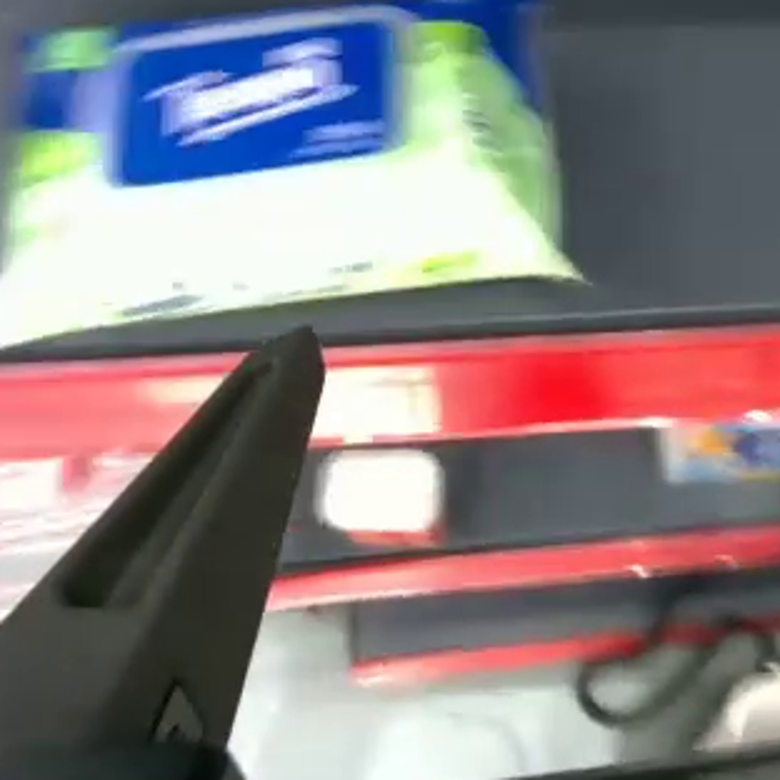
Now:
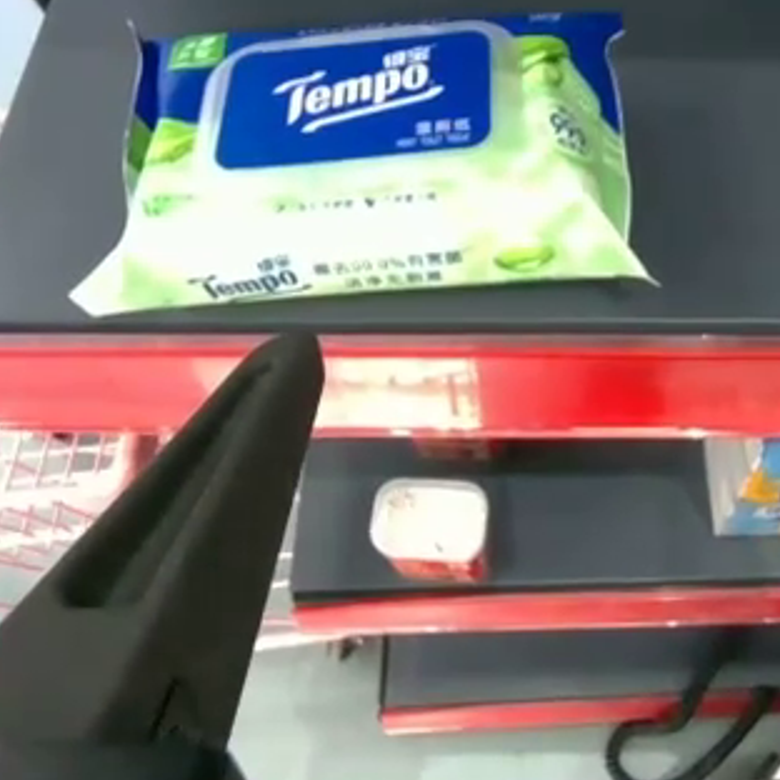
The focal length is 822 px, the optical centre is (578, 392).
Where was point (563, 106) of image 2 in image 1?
[477, 100]
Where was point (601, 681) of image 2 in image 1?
[567, 622]
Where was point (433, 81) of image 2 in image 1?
[334, 78]
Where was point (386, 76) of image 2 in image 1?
[282, 74]
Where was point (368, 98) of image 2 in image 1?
[266, 100]
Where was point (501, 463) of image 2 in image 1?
hidden
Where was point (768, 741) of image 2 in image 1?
[728, 665]
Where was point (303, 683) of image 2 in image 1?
[272, 640]
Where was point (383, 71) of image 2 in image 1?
[279, 68]
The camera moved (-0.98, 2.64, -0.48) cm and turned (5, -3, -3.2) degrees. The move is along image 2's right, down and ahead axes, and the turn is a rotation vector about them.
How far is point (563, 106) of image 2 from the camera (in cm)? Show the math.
Same point in image 1: (477, 100)
Lens distortion: small
Corrected for the turn = (477, 100) rotated by (-5, 3, 3.2) degrees = (537, 176)
Shift in y = 176 − 106 = 70 px
Pixels from centre = 176 − 392 = -216 px
Depth = (focal length × move down − pixels from centre × move ahead) ÷ shift = (822 × 2.64 − (-216) × (-0.48)) ÷ 70 = (2170.08 − 103.68) ÷ 70 = 2066.4 ÷ 70 = 29.5 cm
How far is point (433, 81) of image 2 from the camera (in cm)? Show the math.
Same point in image 1: (334, 78)
Lens distortion: small
Corrected for the turn = (334, 78) rotated by (-5, 3, 3.2) degrees = (402, 150)
Shift in y = 150 − 81 = 69 px
Pixels from centre = 150 − 392 = -242 px
Depth = (focal length × move down − pixels from centre × move ahead) ÷ shift = (822 × 2.64 − (-242) × (-0.48)) ÷ 69 = (2170.08 − 116.16) ÷ 69 = 2053.92 ÷ 69 = 29.8 cm
